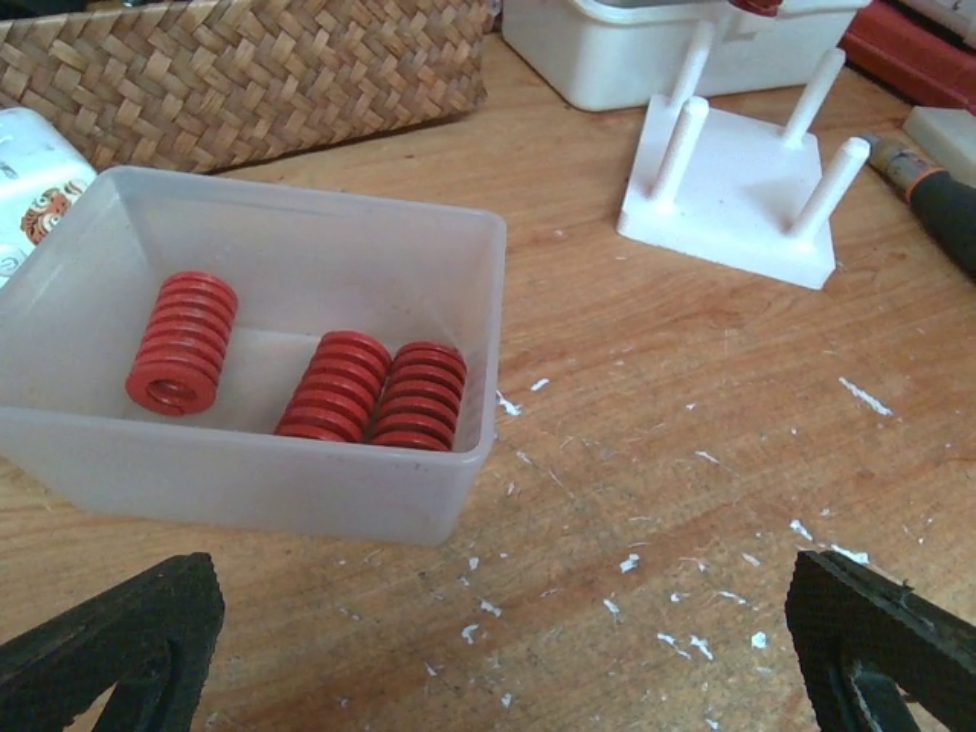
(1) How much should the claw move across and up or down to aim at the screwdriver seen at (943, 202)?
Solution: Move the gripper 10.8 inches to the right and 0.4 inches up.
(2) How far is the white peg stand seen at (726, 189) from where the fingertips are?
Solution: That's about 12.9 inches.
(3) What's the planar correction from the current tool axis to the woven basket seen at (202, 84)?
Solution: The alignment correction needed for the woven basket seen at (202, 84) in the gripper frame is 5.8 inches to the left and 2.9 inches up.
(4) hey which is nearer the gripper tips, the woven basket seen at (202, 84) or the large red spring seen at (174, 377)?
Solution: Looks like the large red spring.
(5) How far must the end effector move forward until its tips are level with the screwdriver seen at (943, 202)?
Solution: 12.2 inches.
